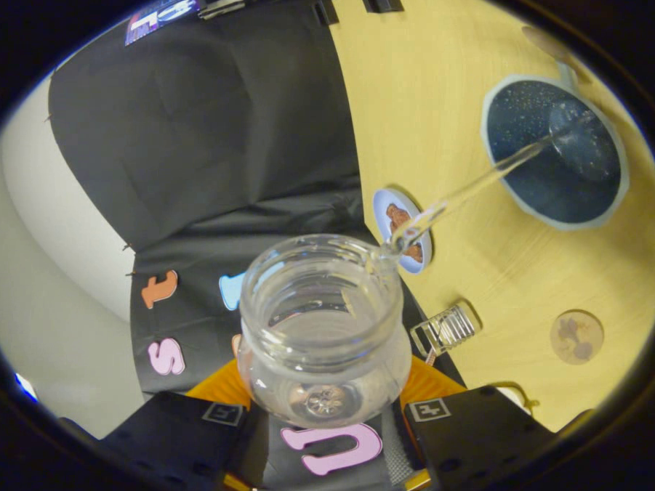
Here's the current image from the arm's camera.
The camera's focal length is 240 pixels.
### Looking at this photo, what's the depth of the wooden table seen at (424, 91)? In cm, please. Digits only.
24.7

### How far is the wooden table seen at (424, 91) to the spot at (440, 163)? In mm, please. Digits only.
129

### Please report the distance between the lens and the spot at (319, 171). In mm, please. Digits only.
1151

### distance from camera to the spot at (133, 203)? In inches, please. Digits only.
46.3

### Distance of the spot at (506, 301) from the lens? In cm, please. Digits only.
26.5

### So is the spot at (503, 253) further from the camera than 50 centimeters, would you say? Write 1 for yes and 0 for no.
0

